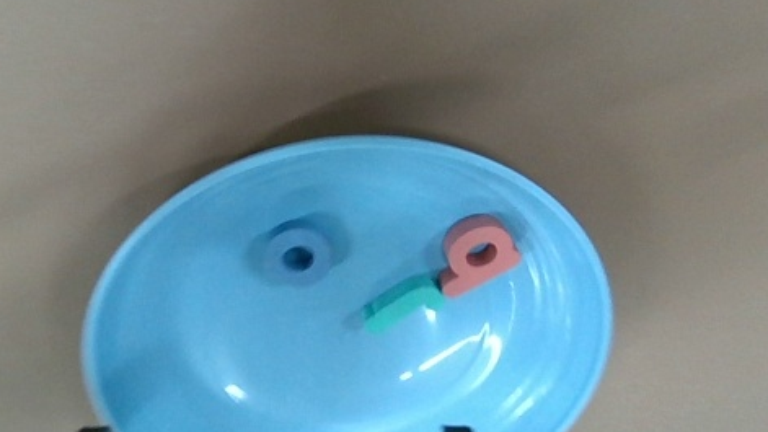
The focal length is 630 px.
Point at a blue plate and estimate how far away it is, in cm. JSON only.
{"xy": [238, 379], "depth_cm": 26.2}
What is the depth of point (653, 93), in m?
0.218
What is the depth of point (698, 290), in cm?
26.5
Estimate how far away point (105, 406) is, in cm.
23.8
